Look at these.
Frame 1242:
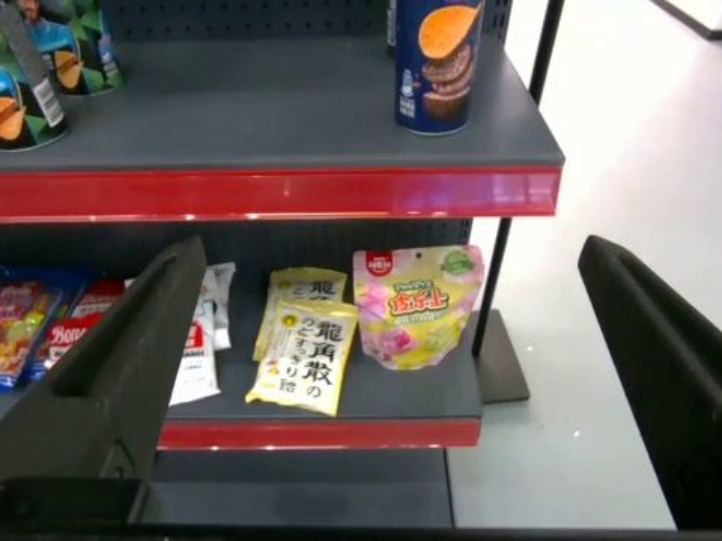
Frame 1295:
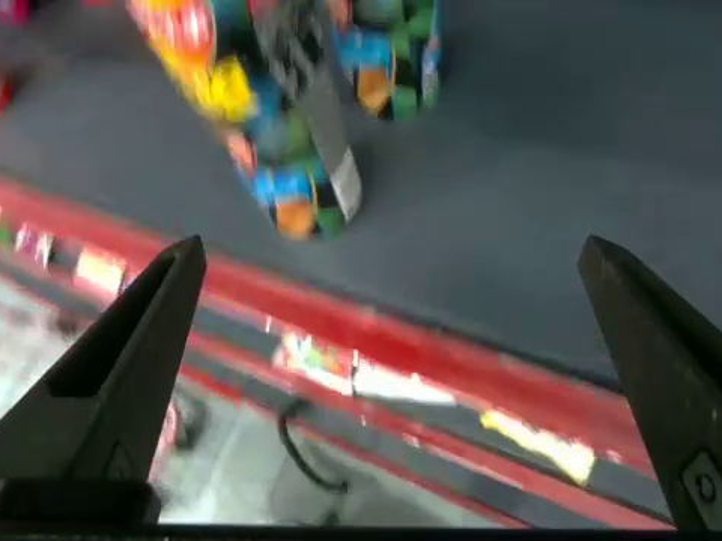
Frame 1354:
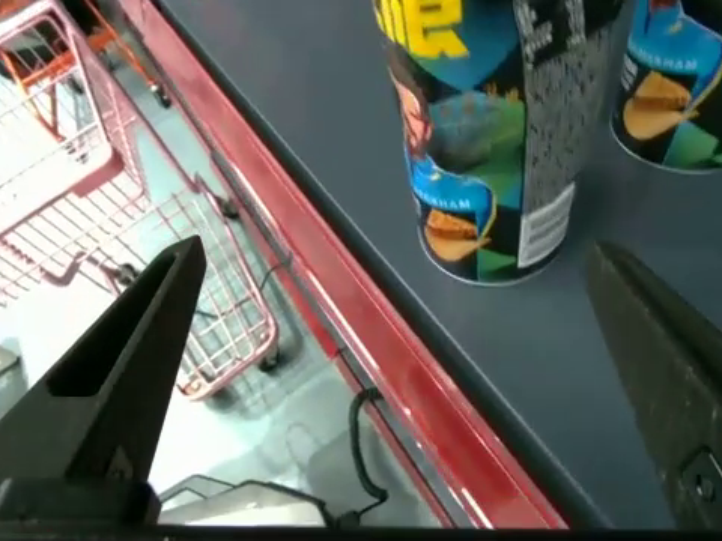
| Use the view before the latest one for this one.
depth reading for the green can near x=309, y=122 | 228 mm |
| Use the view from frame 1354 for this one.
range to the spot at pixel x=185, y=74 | 380 mm |
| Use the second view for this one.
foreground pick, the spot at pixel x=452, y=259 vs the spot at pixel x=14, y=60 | the spot at pixel x=452, y=259 |
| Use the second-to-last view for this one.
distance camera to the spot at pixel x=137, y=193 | 357 mm |
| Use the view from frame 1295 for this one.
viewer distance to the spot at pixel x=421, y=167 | 317 mm |
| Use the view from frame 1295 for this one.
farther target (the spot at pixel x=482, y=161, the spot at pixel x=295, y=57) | the spot at pixel x=482, y=161 |
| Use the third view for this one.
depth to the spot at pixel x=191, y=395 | 1208 mm |
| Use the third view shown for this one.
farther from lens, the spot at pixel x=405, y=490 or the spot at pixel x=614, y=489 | the spot at pixel x=405, y=490 |
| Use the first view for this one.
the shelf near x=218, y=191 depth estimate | 394 mm |
